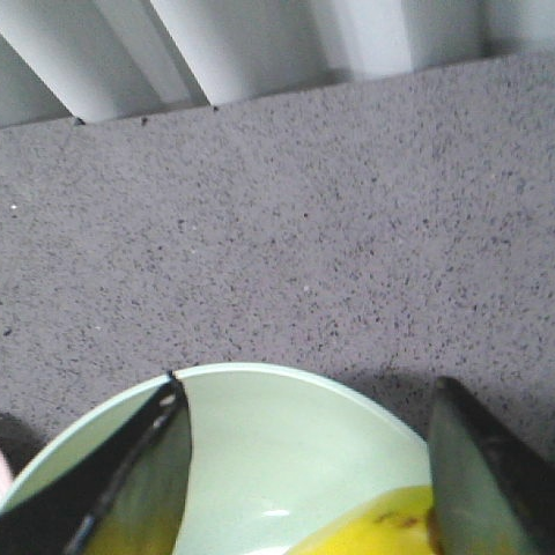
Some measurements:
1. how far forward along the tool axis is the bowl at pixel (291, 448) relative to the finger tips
Approximately 9.4 cm.
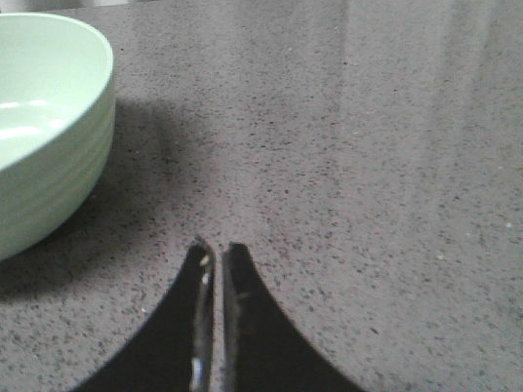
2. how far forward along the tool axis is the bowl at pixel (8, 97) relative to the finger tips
Approximately 25.4 cm.
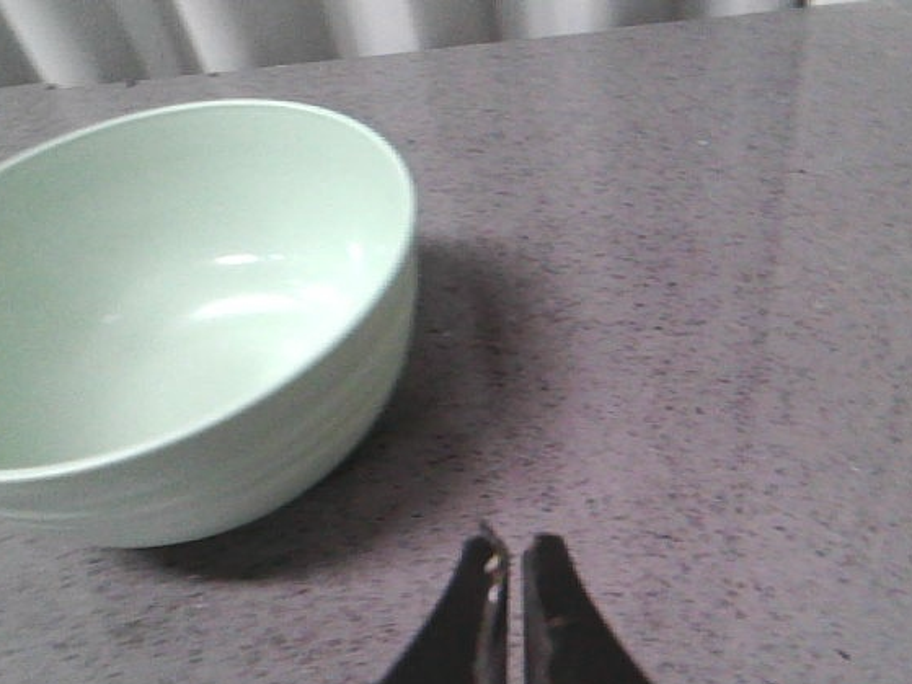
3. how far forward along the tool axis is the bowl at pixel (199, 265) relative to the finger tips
Approximately 26.2 cm.
